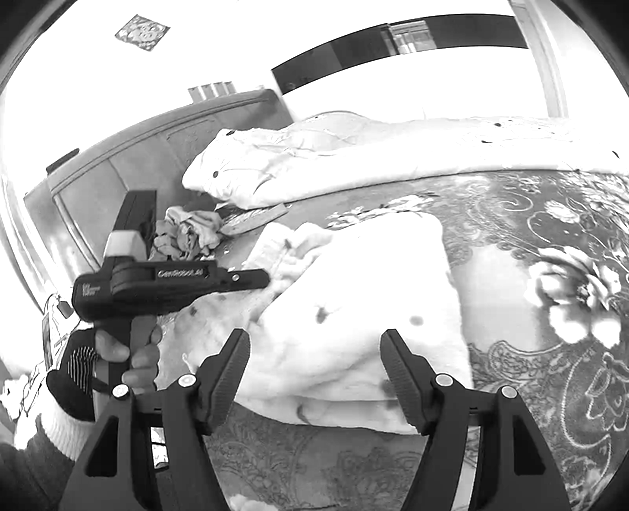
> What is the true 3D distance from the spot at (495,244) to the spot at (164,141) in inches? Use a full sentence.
The spot at (495,244) and the spot at (164,141) sit about 48.8 inches from each other.
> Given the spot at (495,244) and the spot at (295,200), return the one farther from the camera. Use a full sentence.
For the spot at (495,244) versus the spot at (295,200), the deeper object is the spot at (295,200).
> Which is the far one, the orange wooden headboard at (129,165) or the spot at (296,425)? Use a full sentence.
Comparing how far the orange wooden headboard at (129,165) and the spot at (296,425) are from the camera, the farther is the orange wooden headboard at (129,165).
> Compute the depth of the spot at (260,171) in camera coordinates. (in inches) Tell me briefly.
The spot at (260,171) sits 33.5 inches from the camera.
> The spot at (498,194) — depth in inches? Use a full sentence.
In camera coordinates, the spot at (498,194) has a depth of 13.9 inches.
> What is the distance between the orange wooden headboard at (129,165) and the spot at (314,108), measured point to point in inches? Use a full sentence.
The distance of the orange wooden headboard at (129,165) from the spot at (314,108) is about 60.3 inches.
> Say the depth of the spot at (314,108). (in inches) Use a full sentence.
The distance from the camera to the spot at (314,108) is 65.9 inches.
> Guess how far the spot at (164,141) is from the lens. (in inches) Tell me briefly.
The spot at (164,141) sits 33.2 inches from the camera.
